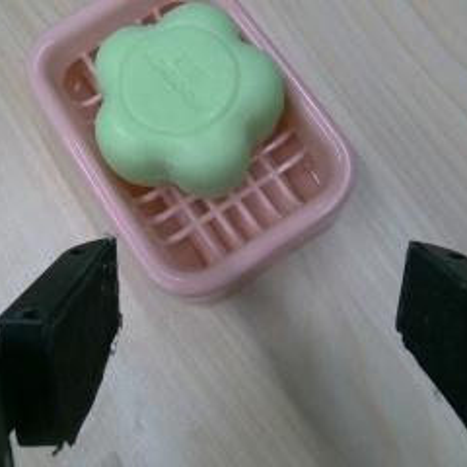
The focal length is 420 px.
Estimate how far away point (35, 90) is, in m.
0.158
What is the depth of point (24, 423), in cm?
6.8
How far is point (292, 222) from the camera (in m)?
0.143
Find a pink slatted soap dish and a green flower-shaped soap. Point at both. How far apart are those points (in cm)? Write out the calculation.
Pink slatted soap dish: at (201, 242), depth: about 16.2 cm
Green flower-shaped soap: at (191, 82), depth: about 13.2 cm
Offset across the image: about 5.1 cm
Depth offset = 16.2 - 13.2 = 3.0 cm
Straight-line distance = sqrt(offset across the image^2 + depth offset^2) = sqrt(5.1^2 + 3.0^2) = 5.9 cm
